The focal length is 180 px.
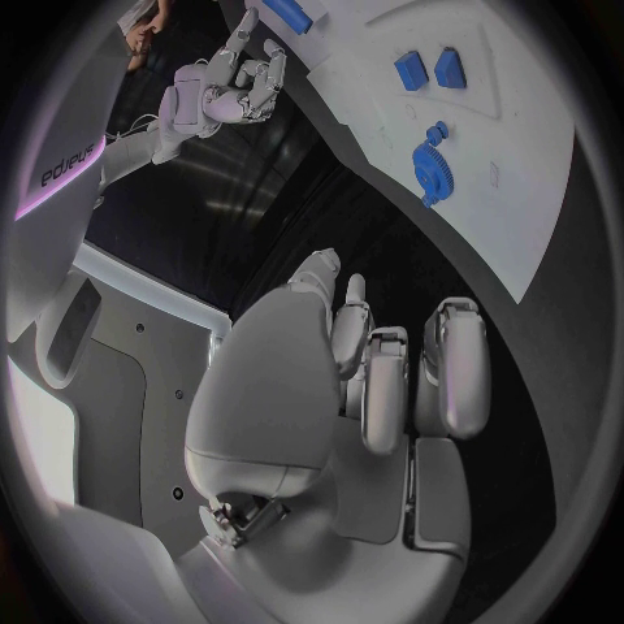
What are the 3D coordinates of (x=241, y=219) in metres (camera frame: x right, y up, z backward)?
(-0.570, 0.604, -1.246)

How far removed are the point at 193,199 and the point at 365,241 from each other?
125.3cm

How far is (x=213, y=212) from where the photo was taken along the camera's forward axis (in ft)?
3.761

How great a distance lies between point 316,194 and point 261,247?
60.0 cm

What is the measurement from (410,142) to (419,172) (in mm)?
39

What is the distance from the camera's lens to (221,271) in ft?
4.797

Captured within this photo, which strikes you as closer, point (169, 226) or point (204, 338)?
point (169, 226)

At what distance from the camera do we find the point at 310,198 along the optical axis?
1.175 meters

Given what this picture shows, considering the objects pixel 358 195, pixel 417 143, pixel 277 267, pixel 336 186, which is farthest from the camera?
pixel 277 267

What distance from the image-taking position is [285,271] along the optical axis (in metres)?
1.128

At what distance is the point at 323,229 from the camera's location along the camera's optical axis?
0.949 metres

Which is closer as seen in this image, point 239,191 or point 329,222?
point 329,222

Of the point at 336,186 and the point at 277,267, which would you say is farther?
the point at 277,267

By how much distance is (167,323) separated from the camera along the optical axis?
3.871 ft

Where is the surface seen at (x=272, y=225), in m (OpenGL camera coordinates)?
(-0.334, 0.580, -1.343)

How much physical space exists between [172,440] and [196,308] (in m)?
0.948

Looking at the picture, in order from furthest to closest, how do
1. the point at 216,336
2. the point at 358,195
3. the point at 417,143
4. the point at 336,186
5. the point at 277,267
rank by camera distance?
the point at 216,336, the point at 277,267, the point at 336,186, the point at 358,195, the point at 417,143

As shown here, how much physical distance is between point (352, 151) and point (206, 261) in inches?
56.36

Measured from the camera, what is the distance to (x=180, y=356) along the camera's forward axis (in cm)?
117.3

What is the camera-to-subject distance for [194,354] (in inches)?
50.28

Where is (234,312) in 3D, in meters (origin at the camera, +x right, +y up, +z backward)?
(-0.787, 0.015, -1.661)

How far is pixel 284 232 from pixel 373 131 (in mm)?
1185

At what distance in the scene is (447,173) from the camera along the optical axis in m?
0.133
